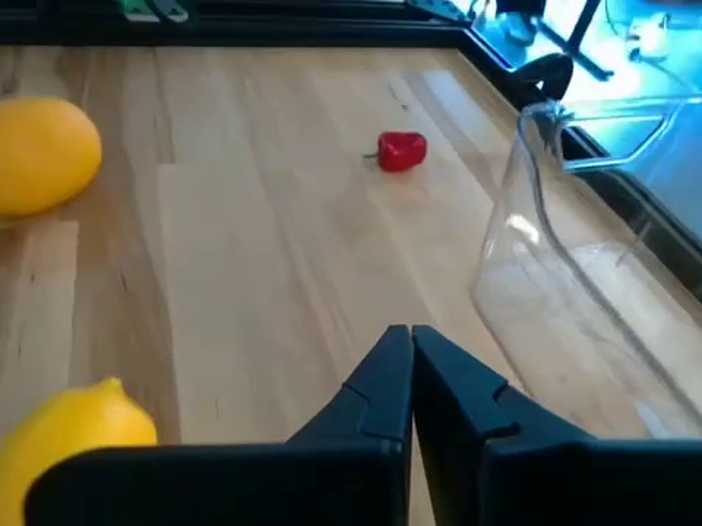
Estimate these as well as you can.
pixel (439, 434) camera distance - 0.077 metres
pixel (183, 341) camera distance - 0.235 metres
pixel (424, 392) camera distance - 0.084 metres
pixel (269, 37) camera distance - 0.457 metres
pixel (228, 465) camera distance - 0.035 metres
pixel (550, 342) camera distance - 0.262 metres
